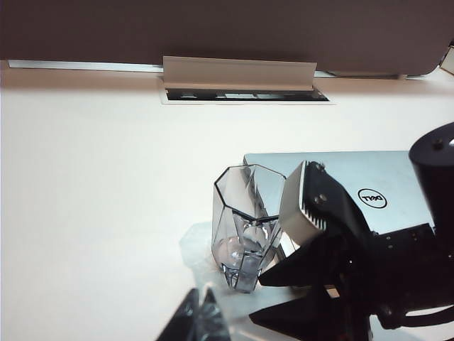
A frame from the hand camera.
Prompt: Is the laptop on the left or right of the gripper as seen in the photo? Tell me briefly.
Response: Going by the photo, right.

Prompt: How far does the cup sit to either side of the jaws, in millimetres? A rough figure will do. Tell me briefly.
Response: Roughly 18 millimeters to the right.

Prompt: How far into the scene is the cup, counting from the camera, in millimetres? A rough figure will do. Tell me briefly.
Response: Depth: 279 millimeters.

